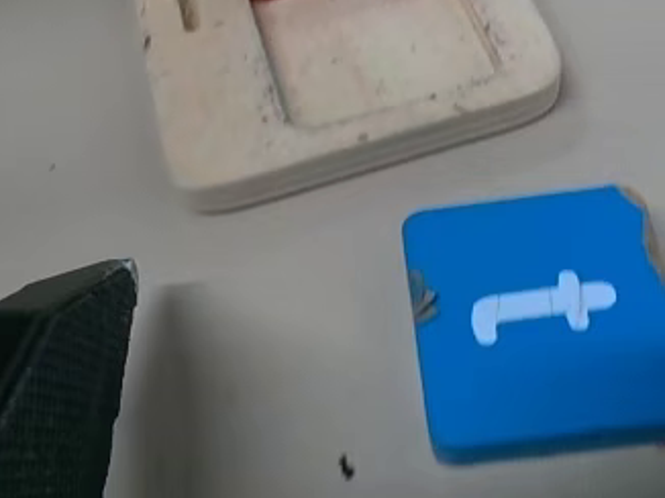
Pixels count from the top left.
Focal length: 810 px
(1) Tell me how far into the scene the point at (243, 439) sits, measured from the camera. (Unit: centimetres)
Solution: roughly 9.9 cm
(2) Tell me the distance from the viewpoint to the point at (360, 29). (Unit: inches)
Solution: roughly 5.0 in
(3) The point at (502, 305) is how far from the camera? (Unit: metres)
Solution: roughly 0.097 m
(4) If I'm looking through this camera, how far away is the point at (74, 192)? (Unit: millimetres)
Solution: roughly 121 mm
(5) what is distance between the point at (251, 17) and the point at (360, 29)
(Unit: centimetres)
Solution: roughly 1.7 cm
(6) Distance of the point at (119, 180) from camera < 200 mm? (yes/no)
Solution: yes
